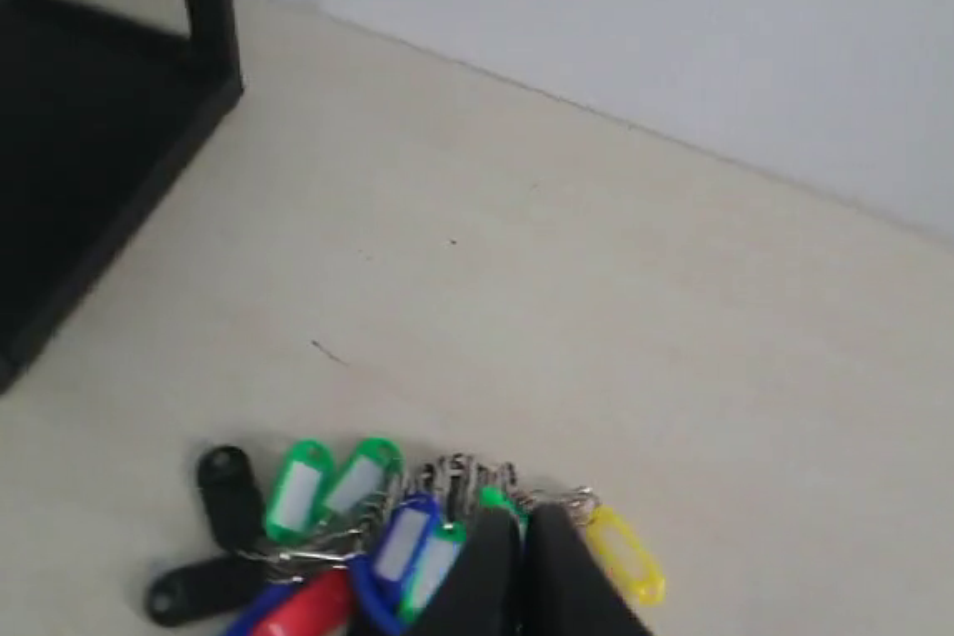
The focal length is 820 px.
Question: Splitting the image with a vertical line between the blue tag at (402, 546) and the yellow tag at (625, 556), is the yellow tag at (625, 556) in the right or left part? Return JSON.
Answer: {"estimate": "right"}

Question: Approaching the black tag at (225, 478) to sweep it apart from the blue tag at (402, 546): come at it from the left or right, in camera terms? Return JSON.
Answer: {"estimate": "right"}

Question: To shift the view from the red tag at (302, 618) toward the yellow tag at (625, 556), should the camera pan left or right? Return JSON.
Answer: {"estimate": "right"}

Question: If you push the black tag at (225, 478) sideways from its right side, as seen from the camera, does it move toward the gripper or away from the gripper? Return JSON.
Answer: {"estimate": "away from the gripper"}

Question: Suppose two copies of the red tag at (302, 618) slid sideways at the same speed in opposite directions. Which way, right or left, is the one that exits the photo last going? Return JSON.
Answer: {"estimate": "right"}

